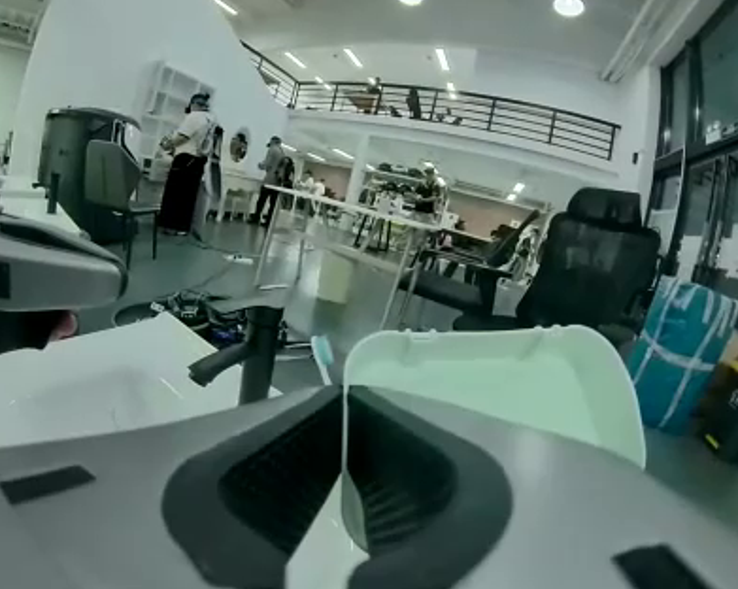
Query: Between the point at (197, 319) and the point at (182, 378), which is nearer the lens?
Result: the point at (182, 378)
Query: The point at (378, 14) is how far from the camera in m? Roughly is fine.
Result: 4.3 metres
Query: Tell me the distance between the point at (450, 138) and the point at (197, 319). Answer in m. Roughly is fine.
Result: 5.5 metres
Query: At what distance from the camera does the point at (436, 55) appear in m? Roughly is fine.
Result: 5.2 metres
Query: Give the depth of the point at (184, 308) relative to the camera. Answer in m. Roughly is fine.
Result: 1.2 metres
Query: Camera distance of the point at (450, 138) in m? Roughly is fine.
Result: 4.9 metres
